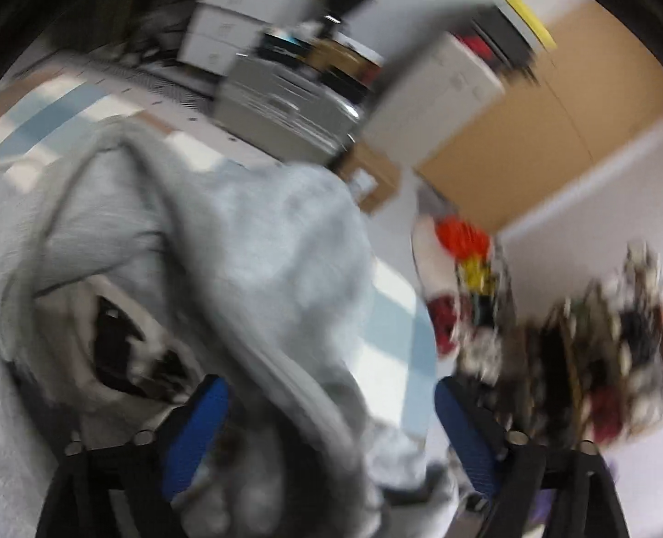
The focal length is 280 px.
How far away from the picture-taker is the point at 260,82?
2.286 ft

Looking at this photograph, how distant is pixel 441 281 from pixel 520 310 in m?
0.649

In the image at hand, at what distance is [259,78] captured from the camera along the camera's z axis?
0.687 metres

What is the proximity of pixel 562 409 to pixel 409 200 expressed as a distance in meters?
1.168

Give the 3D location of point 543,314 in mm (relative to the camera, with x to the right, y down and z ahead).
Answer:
(1114, 206, 1163)

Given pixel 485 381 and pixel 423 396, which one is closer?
pixel 423 396

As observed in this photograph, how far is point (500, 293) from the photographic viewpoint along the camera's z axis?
1.307 meters

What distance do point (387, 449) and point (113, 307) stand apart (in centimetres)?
20.0

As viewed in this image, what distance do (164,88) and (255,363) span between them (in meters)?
1.207

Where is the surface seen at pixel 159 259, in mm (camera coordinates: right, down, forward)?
(-104, -8, 150)

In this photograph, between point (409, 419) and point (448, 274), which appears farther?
point (448, 274)

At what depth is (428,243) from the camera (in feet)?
3.993

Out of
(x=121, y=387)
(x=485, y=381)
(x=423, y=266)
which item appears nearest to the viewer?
(x=121, y=387)

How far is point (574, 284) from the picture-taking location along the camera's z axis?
1059 millimetres

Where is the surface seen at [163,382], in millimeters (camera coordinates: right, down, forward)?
(-96, 62, 130)

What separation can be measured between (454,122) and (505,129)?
0.636 metres

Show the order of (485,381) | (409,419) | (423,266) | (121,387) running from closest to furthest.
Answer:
(121,387), (409,419), (485,381), (423,266)

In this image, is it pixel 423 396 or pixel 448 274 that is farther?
pixel 448 274

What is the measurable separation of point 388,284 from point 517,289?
1.550m

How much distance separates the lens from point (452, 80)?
739 millimetres

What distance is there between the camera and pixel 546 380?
812mm

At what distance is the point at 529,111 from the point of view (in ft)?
3.419

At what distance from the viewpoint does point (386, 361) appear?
21.3cm
